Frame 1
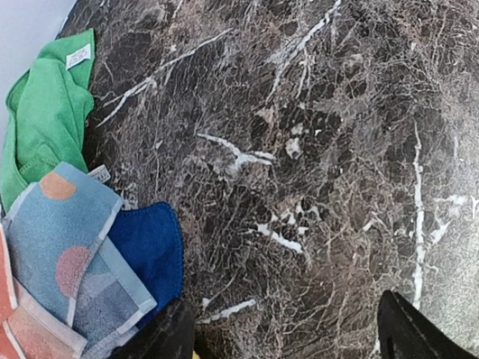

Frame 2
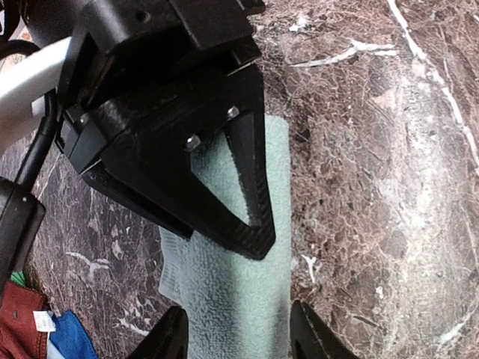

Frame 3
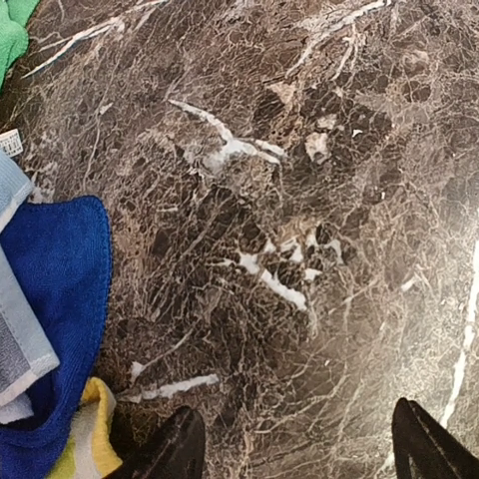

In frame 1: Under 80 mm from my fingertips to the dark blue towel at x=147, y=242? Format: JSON {"estimate": false}
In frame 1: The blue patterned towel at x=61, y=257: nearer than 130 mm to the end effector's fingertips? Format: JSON {"estimate": false}
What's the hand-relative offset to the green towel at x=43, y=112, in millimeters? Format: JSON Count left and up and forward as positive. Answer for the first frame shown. {"left_mm": 257, "up_mm": 15, "forward_mm": 194}
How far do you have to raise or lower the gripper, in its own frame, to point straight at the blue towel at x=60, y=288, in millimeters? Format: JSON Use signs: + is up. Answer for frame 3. {"up_mm": 8}
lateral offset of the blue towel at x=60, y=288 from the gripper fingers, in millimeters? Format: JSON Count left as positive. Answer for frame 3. {"left_mm": 116}
